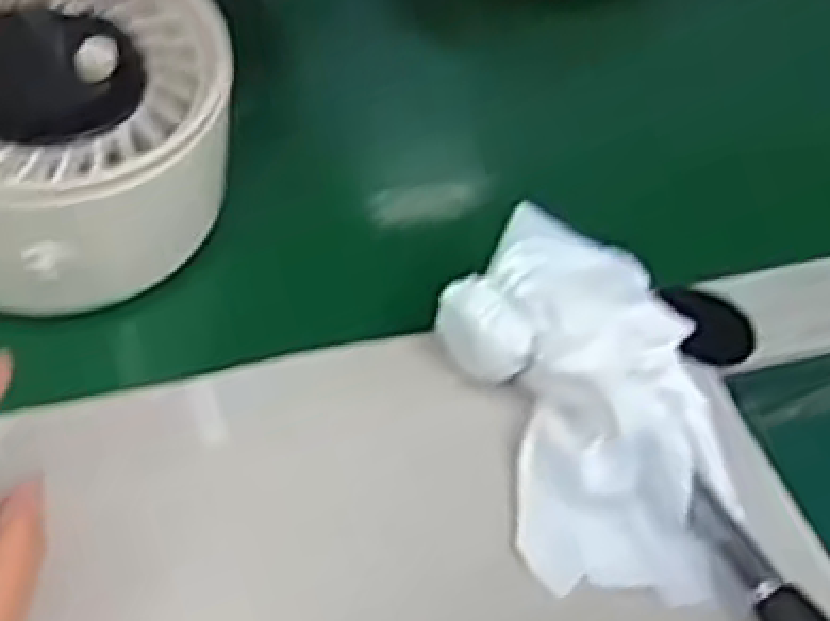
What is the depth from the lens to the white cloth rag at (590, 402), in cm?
42.2
